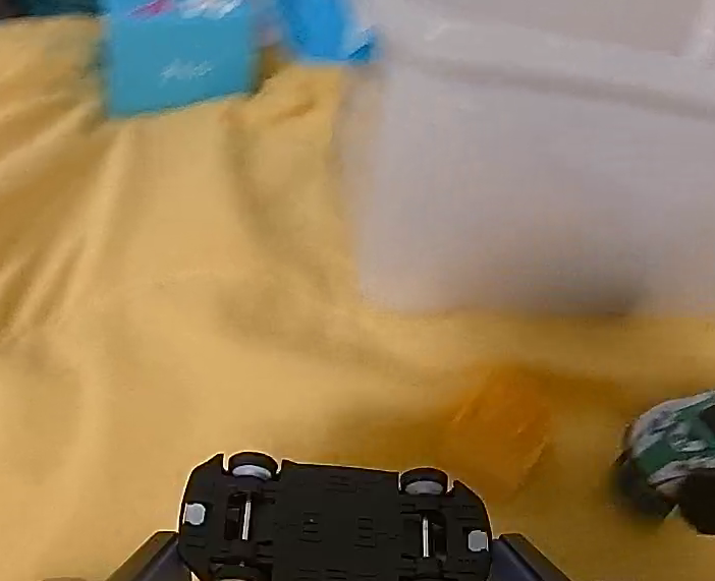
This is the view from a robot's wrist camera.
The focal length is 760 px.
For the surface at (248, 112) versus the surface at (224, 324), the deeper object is the surface at (248, 112).
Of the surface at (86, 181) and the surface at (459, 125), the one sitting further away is the surface at (86, 181).
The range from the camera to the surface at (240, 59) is 15.9 inches.
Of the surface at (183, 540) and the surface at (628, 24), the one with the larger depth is the surface at (628, 24).
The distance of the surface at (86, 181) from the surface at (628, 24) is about 12.2 inches.
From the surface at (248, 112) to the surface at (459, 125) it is 7.1 inches.
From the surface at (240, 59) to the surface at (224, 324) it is 7.5 inches.
